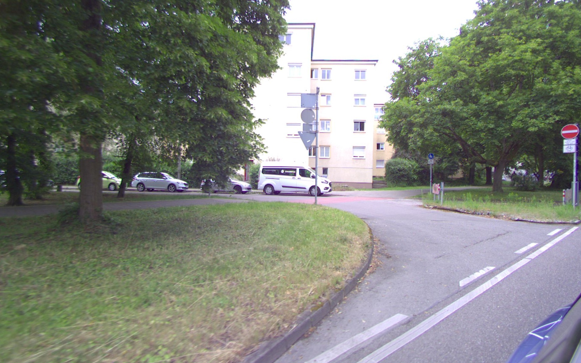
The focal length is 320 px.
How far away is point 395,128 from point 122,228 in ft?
61.5

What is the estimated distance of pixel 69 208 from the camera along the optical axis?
24.2ft

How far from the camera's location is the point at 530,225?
10092 mm

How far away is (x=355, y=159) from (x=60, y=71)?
34351 mm

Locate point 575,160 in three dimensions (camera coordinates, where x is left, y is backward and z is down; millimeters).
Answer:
(-22642, -26537, -1597)

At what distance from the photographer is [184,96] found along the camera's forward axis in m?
5.41

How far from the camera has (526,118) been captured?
17.4 metres

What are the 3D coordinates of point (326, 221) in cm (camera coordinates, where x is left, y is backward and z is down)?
(-97, -868, 102)

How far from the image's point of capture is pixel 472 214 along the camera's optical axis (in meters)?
12.8

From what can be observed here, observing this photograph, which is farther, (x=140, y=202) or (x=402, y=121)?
(x=402, y=121)

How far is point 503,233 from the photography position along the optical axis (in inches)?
353

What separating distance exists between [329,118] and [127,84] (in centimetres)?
3316

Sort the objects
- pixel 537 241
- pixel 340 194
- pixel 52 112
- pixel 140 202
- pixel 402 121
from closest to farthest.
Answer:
pixel 52 112, pixel 537 241, pixel 140 202, pixel 402 121, pixel 340 194

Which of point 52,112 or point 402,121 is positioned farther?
point 402,121

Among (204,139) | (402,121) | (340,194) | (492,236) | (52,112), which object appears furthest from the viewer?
(340,194)

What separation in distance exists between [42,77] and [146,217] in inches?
231

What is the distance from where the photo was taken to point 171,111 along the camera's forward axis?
5.54 m

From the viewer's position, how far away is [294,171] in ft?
73.6

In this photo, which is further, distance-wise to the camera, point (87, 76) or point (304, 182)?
point (304, 182)

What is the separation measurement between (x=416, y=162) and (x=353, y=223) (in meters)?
34.4

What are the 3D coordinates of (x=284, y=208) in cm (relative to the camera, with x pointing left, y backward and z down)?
(22, -1122, 90)

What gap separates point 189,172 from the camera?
6.11 m

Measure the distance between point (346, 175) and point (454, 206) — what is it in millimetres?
22863
